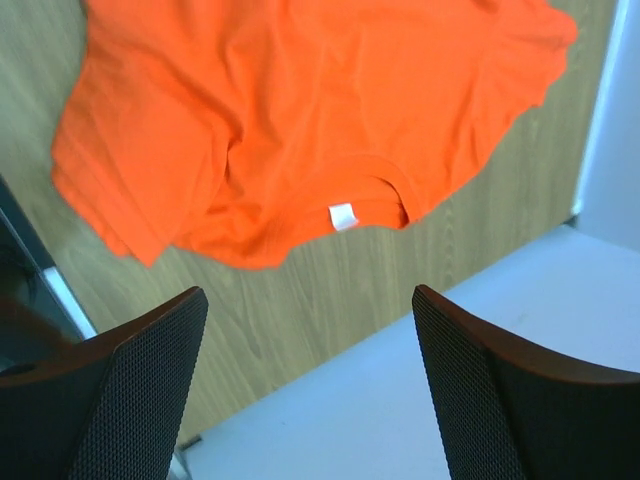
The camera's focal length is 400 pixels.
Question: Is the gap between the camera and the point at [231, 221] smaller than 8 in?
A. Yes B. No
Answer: B

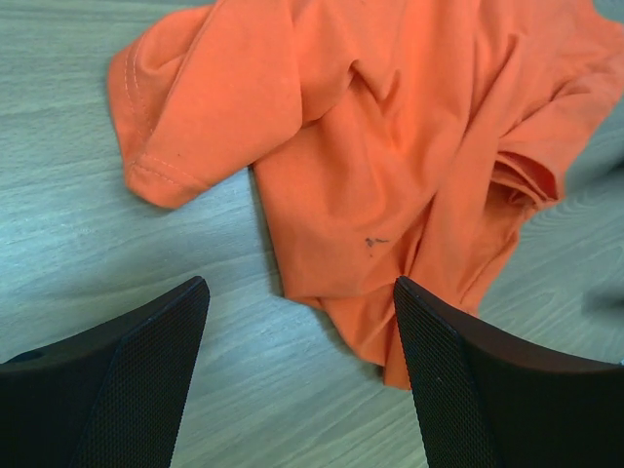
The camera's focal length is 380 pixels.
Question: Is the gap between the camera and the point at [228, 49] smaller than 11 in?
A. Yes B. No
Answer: A

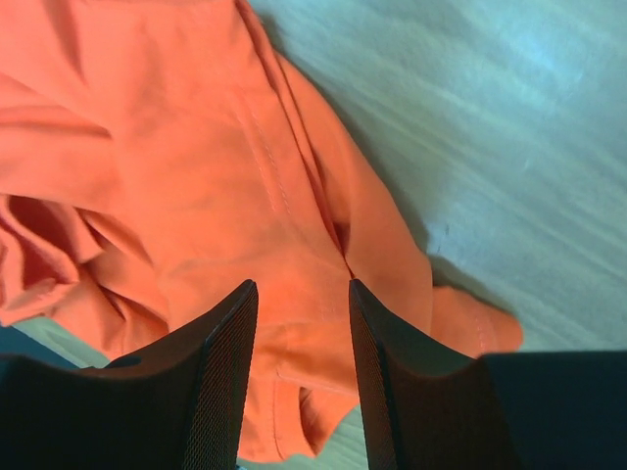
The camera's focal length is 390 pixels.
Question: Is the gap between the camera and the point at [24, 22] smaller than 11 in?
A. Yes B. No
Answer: A

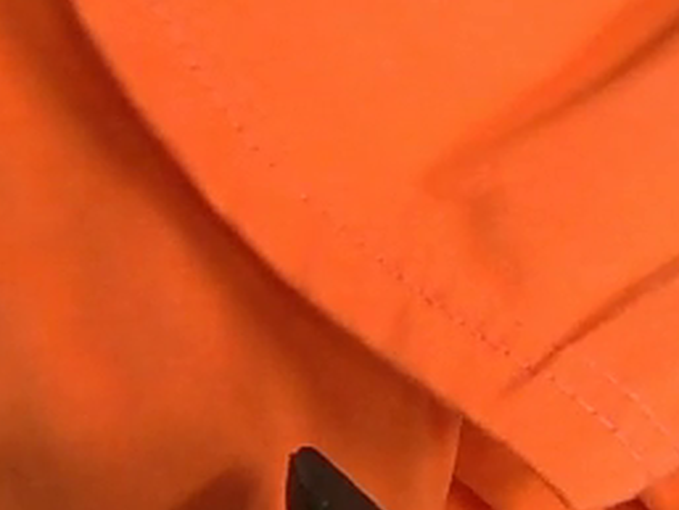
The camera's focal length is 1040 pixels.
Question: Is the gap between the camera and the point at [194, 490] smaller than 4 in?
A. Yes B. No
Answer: B

